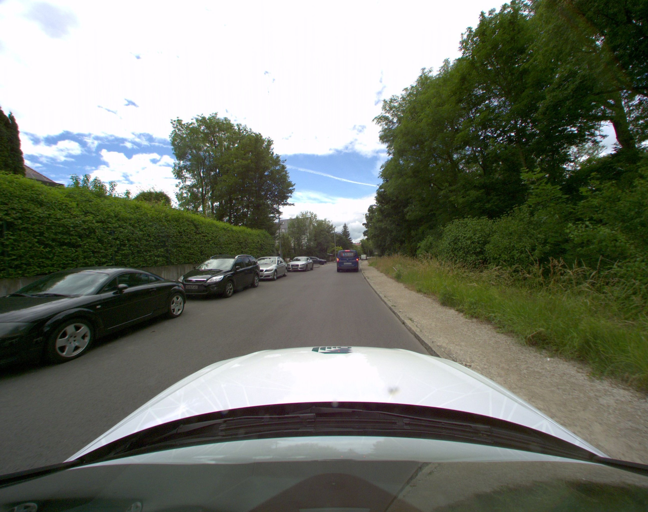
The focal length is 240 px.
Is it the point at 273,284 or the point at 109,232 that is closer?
the point at 109,232

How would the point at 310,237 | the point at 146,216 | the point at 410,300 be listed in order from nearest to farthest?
the point at 410,300 → the point at 146,216 → the point at 310,237

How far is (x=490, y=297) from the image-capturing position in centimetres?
518

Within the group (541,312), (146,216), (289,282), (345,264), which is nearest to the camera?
(541,312)

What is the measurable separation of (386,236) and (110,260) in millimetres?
32123

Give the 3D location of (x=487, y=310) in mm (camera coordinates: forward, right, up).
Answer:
(5067, 3314, -1143)

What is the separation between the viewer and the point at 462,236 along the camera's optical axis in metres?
8.72

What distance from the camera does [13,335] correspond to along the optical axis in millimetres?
3089

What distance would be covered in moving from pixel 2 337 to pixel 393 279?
40.4 feet

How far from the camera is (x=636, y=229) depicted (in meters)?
3.87

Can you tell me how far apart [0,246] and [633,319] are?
11.5 metres

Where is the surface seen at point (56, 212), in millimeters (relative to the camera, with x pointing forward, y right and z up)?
(6537, -7346, 1130)

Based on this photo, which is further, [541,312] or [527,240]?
[527,240]

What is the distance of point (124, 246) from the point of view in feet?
28.3

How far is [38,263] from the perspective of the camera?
5967mm

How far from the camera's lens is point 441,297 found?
6738mm

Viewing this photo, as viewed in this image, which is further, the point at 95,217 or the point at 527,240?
the point at 95,217

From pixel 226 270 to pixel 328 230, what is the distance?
5091 centimetres

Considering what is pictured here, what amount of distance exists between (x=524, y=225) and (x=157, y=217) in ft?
43.1

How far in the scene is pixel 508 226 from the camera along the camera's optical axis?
279 inches

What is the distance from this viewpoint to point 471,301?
5.58 metres

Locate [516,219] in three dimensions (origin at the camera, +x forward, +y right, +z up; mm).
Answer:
(6987, 5421, 1009)

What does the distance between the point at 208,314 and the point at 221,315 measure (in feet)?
1.02
